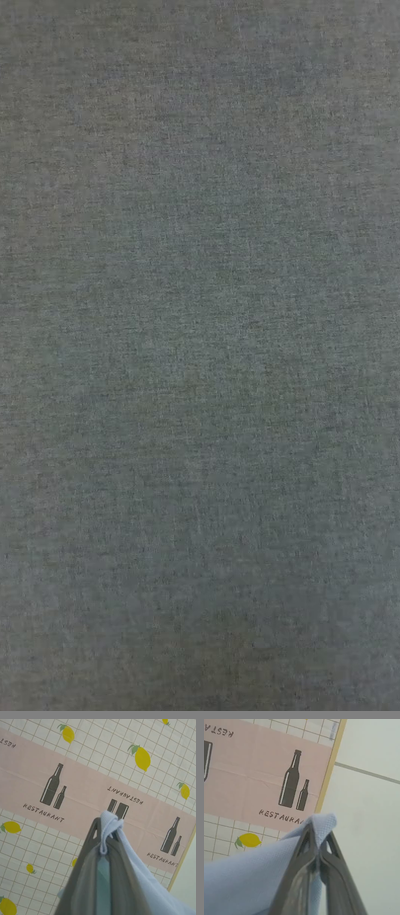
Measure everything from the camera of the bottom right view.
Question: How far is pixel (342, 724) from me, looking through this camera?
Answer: Roughly 578 millimeters from the viewpoint.

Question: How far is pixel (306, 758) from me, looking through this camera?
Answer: Roughly 595 millimeters from the viewpoint.

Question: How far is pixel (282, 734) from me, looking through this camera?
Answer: Roughly 573 millimeters from the viewpoint.

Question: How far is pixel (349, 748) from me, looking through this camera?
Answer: Roughly 693 millimeters from the viewpoint.

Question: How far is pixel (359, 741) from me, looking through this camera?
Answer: Roughly 688 millimeters from the viewpoint.

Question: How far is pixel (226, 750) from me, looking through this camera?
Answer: Roughly 576 millimeters from the viewpoint.

